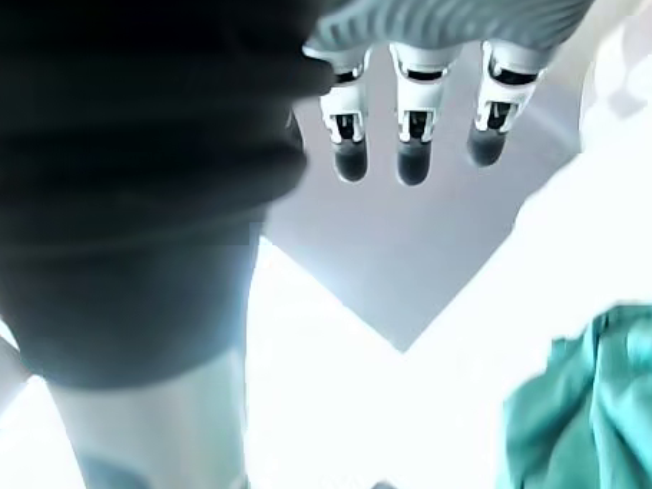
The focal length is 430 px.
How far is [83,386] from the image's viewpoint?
0.228ft

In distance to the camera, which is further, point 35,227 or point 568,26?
point 568,26

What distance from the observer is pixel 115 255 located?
0.059m

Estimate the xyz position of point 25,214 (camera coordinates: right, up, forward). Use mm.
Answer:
(-37, 4, 55)

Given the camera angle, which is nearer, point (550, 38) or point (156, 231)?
point (156, 231)

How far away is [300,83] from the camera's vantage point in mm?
66

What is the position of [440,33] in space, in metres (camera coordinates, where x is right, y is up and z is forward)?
(0.025, 0.046, 0.092)

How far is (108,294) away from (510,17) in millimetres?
89

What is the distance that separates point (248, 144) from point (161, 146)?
1.2 centimetres

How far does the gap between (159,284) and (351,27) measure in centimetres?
6.4

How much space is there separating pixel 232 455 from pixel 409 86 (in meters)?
0.124

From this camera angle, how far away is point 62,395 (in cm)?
7.0

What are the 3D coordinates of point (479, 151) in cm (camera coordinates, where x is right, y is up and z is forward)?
(5.9, 3.6, 16.2)

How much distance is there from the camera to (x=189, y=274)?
65 mm

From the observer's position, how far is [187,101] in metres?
0.057

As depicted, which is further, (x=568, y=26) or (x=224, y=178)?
(x=568, y=26)

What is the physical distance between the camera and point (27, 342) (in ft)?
0.218

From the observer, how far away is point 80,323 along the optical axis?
0.064 metres

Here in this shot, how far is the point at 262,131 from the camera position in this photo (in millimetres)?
64
